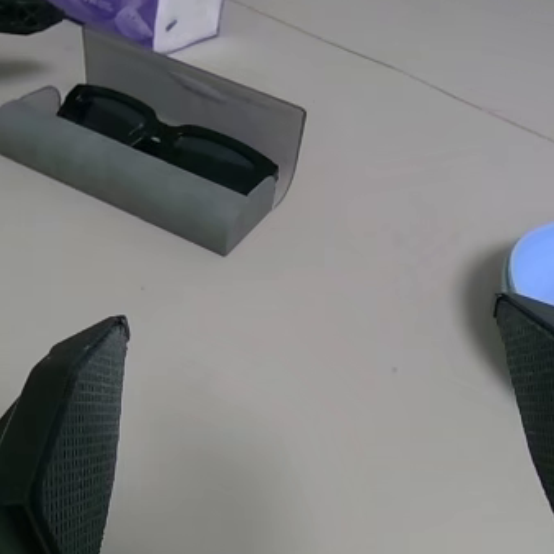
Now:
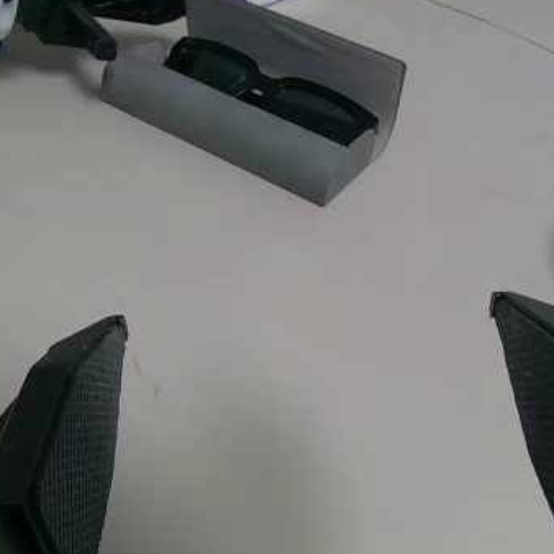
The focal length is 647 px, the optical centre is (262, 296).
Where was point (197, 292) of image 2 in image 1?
hidden
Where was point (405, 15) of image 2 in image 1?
[313, 61]
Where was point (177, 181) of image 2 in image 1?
[71, 233]
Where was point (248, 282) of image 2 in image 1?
[141, 340]
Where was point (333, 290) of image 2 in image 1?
[231, 345]
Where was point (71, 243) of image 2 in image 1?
out of view
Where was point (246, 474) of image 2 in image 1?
[130, 552]
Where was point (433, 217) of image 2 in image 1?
[336, 264]
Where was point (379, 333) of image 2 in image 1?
[277, 389]
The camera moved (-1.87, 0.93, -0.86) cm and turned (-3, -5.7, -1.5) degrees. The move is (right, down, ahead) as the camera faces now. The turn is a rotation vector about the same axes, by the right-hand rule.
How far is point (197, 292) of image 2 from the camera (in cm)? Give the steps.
In image 1: hidden, so can't triangulate
Depth by eye ≈ 28.9 cm
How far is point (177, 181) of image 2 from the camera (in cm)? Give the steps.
In image 1: (71, 233)
Lens distortion: small
Corrected for the turn = (71, 233) rotated by (3, 5.7, 1.5) degrees = (140, 196)
Parallax in x = 140 - 177 = -37 px
Pixels from centre = 140 - 262 = -122 px
Depth = (focal length × move right - pixels from centre × move ahead) / parallax = (647 × (-1.87) - (-122) × (-0.86)) / (-37) = (-1209.89 - 104.92) / (-37) = -1314.81 / (-37) = 35.5 cm
